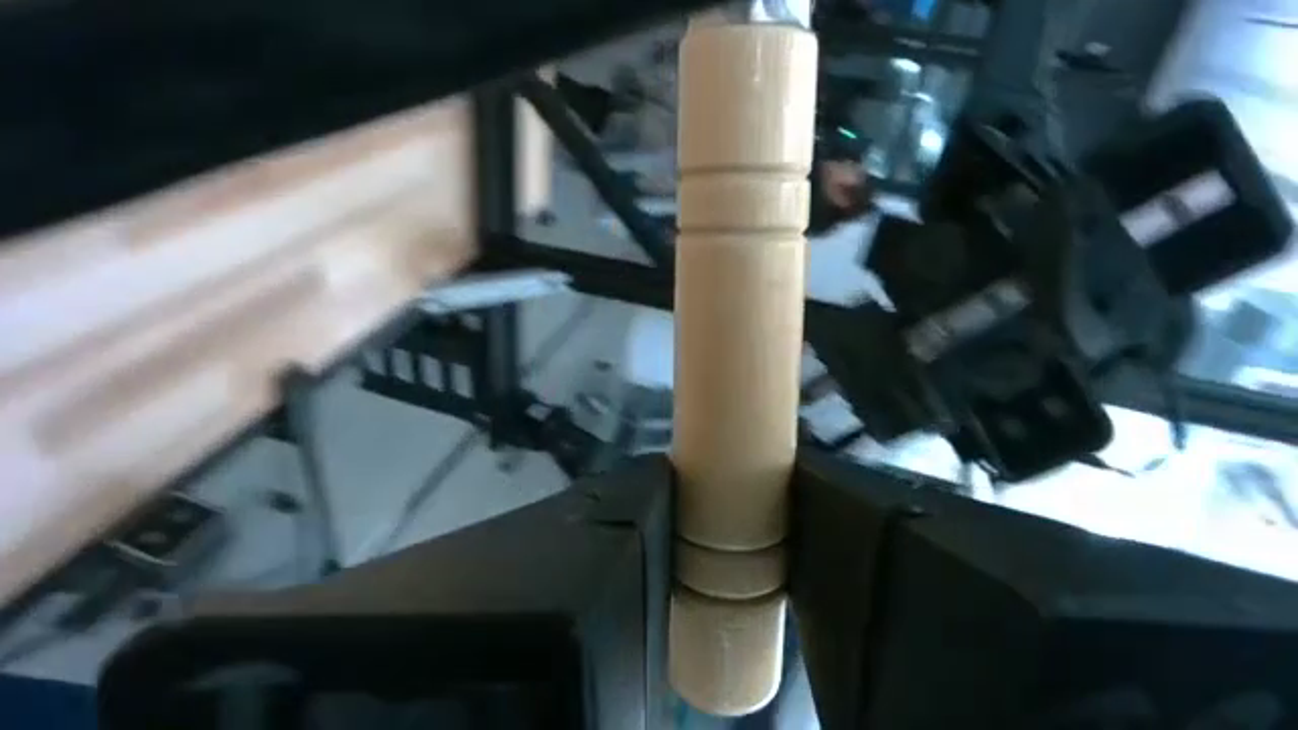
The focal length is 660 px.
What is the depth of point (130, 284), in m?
0.354
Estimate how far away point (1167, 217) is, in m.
0.221
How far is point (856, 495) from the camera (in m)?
0.075
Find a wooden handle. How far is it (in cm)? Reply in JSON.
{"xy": [745, 142], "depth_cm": 8.3}
